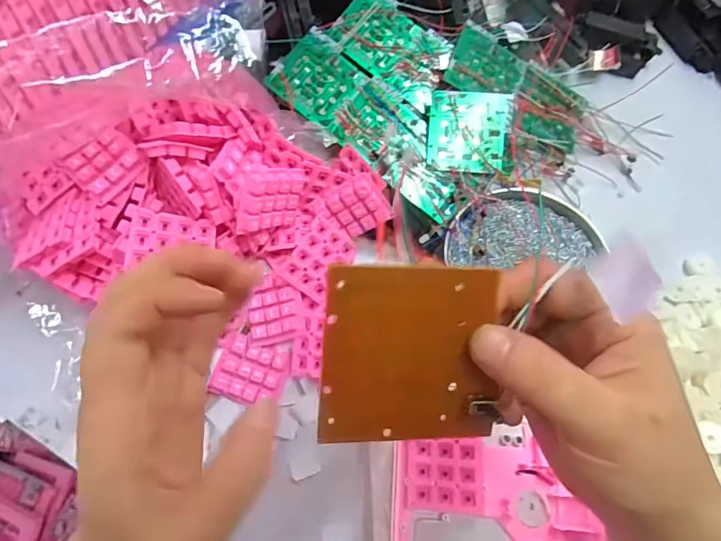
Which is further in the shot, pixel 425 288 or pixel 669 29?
pixel 669 29

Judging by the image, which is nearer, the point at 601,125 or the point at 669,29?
the point at 601,125

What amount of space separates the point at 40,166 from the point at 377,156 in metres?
0.269

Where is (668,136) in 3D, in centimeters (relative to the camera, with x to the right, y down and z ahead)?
(30.4, -13.3, 46.1)

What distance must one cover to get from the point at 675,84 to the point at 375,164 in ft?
1.107

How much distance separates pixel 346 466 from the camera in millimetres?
350

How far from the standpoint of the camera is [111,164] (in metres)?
0.334

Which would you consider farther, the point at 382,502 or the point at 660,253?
the point at 660,253

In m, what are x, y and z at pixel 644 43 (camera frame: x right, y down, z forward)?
(0.290, -0.233, 0.474)

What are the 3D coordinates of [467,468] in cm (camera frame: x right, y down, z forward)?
(7.2, 13.4, 31.8)

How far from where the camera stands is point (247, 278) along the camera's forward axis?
8.20 inches

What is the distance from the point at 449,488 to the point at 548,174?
0.974 feet

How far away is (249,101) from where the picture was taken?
37.5cm

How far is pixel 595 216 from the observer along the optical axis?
43.4 cm

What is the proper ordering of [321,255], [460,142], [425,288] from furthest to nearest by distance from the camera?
[460,142] > [321,255] > [425,288]

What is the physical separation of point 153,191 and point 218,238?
6.3cm

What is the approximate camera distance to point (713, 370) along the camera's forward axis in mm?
370

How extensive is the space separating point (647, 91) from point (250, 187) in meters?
0.423

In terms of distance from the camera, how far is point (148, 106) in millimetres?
368

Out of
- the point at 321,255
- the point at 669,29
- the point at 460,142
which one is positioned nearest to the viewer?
the point at 321,255

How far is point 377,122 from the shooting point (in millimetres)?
420

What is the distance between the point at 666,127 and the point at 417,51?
26.1 centimetres

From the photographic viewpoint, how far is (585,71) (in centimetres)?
48.9
